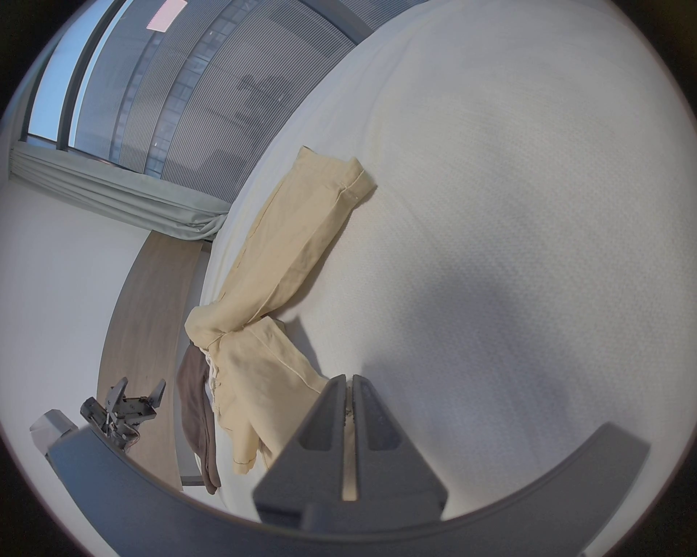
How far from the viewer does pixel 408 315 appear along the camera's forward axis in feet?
0.271

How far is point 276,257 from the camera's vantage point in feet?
0.478

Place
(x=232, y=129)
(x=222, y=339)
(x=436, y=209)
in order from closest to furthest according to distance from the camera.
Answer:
1. (x=436, y=209)
2. (x=222, y=339)
3. (x=232, y=129)

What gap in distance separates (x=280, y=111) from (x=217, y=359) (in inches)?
49.96

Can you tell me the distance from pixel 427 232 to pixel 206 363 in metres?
0.543

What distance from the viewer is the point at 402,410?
7.1 cm

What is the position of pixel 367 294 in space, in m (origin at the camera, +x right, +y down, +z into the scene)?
(0.011, 0.008, 0.103)

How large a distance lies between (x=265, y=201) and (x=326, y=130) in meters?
0.188

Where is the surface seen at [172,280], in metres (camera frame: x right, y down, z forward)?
(-1.021, 0.003, 0.859)

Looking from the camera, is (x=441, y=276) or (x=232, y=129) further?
(x=232, y=129)

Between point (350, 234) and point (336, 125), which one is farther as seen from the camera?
point (336, 125)

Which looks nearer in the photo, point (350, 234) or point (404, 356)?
point (404, 356)

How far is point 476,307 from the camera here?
0.062m

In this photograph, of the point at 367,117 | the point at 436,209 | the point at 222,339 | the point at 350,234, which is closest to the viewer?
the point at 436,209

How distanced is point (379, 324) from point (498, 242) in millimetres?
65

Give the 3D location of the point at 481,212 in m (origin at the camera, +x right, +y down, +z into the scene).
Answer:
(0.057, -0.029, 0.068)

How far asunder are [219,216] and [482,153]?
4.576 feet

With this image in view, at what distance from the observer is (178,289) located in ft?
2.816

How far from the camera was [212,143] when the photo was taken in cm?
82.8

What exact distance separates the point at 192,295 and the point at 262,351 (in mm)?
1145

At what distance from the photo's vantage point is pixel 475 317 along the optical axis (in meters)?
0.062

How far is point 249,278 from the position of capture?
0.157m

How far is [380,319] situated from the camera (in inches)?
3.64
